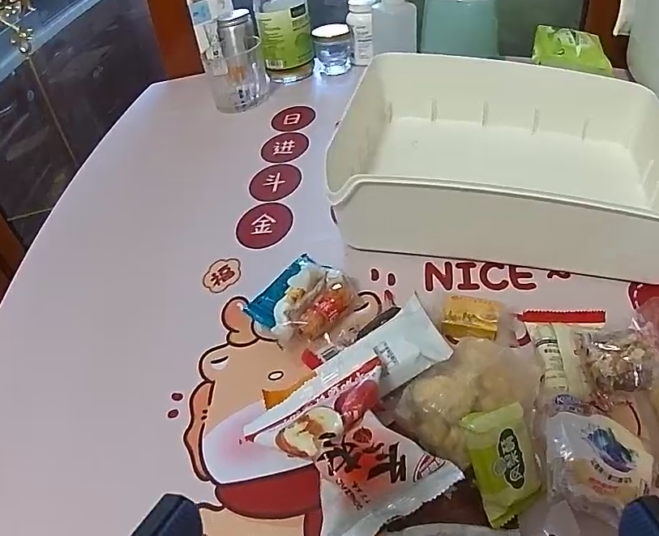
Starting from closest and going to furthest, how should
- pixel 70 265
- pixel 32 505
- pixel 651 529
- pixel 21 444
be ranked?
pixel 651 529 < pixel 32 505 < pixel 21 444 < pixel 70 265

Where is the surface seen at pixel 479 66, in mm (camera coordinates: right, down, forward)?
(154, -228, 501)

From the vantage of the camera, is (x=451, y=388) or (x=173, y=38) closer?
(x=451, y=388)

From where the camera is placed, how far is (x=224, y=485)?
0.305 meters

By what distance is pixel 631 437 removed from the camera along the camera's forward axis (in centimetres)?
25.6

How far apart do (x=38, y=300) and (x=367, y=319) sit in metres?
0.349

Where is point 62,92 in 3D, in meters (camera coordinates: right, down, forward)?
(-0.882, -0.604, 1.405)

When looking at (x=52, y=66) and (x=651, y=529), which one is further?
(x=52, y=66)

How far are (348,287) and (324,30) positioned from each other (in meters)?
0.458

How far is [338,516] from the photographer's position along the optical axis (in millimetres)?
242

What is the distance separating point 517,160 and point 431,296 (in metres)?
0.216

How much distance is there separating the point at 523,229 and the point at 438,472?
20.0cm

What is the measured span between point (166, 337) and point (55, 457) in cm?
13.8

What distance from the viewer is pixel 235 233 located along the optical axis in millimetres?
473

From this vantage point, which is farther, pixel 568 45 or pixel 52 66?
pixel 52 66

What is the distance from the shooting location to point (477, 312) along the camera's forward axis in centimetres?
35.1

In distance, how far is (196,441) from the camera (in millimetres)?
331

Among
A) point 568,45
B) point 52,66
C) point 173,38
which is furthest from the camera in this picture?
point 52,66

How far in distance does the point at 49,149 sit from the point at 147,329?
1214 millimetres

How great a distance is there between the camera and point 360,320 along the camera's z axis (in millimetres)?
381

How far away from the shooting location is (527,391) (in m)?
0.296

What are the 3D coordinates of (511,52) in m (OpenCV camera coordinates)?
(0.280, -0.368, 0.733)

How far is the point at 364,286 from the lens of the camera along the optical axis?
1.328 feet
